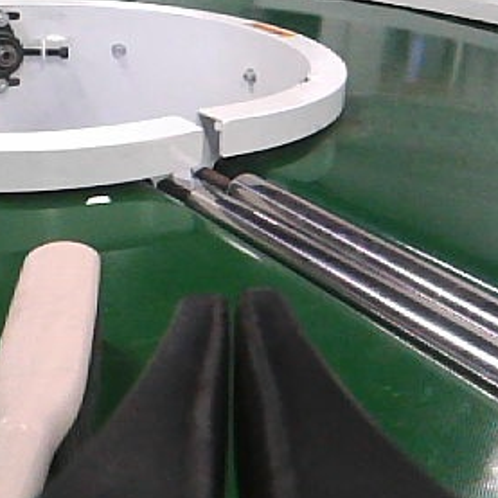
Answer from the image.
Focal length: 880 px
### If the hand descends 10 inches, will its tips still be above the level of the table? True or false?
False.

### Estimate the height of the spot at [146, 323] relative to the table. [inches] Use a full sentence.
Measured up from the table, the spot at [146, 323] is at 0.0 inches.

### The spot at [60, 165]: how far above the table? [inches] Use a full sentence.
The spot at [60, 165] is 1.0 inches above the table.

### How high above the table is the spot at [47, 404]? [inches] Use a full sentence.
Measured up from the table, the spot at [47, 404] is at 2.4 inches.

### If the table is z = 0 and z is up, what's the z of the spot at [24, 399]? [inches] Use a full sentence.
Measured up from the table, the spot at [24, 399] is at 2.4 inches.

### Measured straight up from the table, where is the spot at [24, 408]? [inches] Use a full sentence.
Measured up from the table, the spot at [24, 408] is at 2.5 inches.

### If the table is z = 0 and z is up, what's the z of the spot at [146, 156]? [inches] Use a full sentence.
Relative to the table, the height of the spot at [146, 156] is 1.0 inches.

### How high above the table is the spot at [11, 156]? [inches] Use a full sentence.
The spot at [11, 156] is 1.3 inches above the table.

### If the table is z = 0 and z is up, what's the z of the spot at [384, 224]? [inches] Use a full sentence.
The spot at [384, 224] is 0.0 inches above the table.

